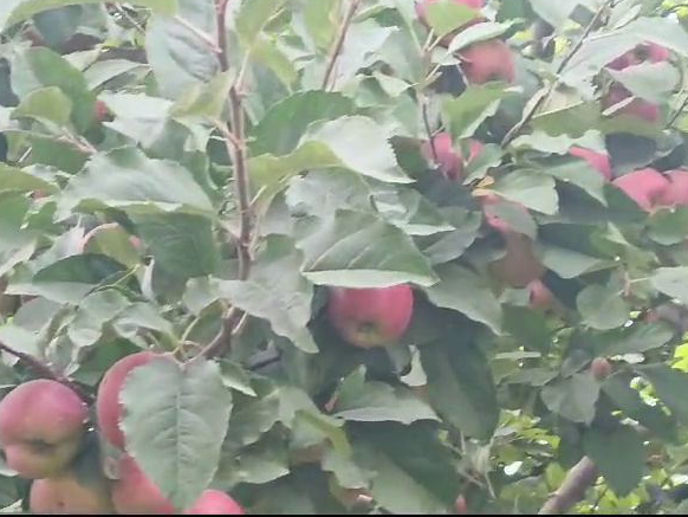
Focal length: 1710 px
spatial distance the ripe apple seen at (112, 396) to the twig seen at (341, 38): 0.33 metres
